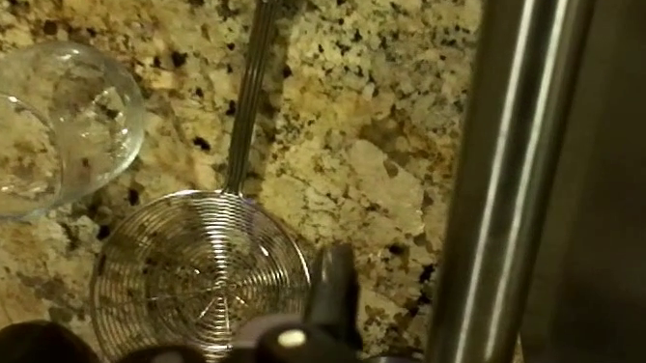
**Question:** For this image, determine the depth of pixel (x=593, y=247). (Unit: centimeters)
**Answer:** 25.7 centimeters or so.

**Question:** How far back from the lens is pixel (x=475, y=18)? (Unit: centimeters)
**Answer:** Roughly 40.7 centimeters.

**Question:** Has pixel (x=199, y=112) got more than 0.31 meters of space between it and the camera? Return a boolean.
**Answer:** True

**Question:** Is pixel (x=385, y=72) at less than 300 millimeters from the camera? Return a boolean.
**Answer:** False

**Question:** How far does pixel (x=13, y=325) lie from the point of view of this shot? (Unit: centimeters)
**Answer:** It's 53.3 centimeters away.

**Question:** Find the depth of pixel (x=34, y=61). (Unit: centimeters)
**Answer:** About 45.3 centimeters.

